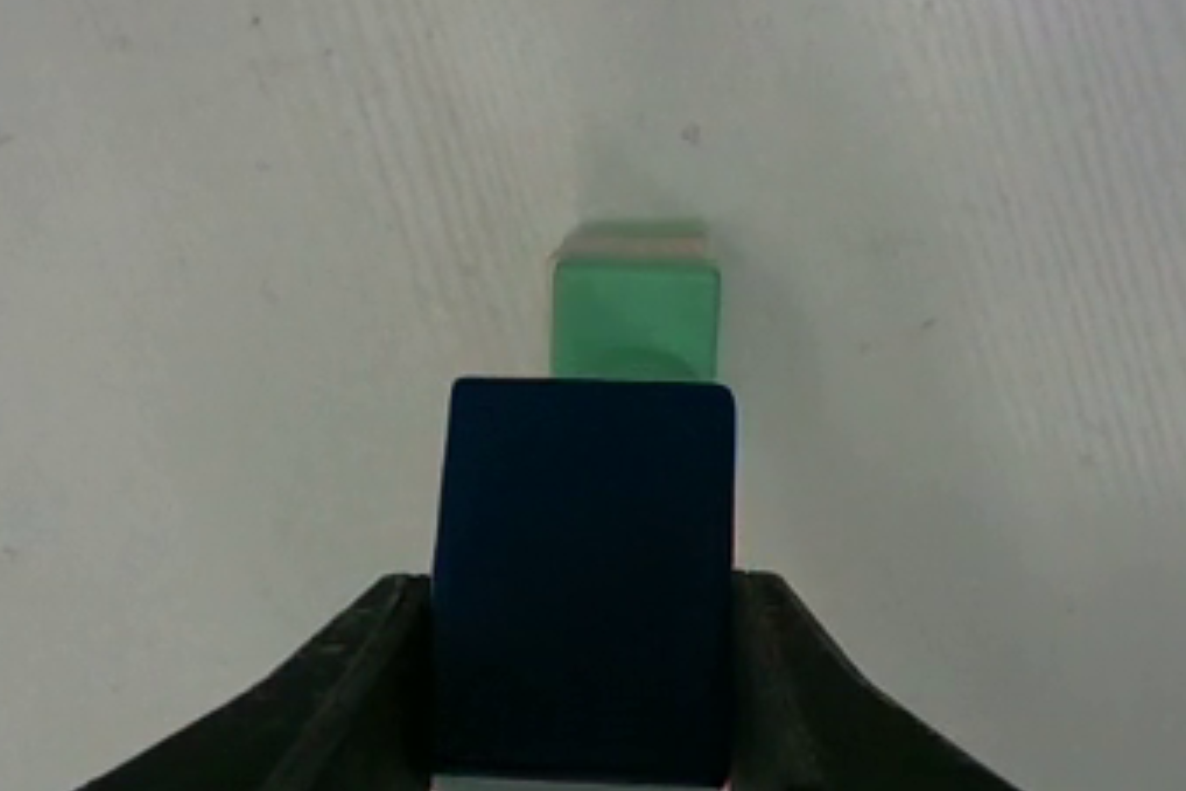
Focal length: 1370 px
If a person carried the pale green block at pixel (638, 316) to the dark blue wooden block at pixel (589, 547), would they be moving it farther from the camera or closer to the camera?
closer
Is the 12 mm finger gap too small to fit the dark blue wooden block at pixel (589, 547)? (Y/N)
Y
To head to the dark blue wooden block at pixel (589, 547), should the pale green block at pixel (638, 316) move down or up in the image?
down
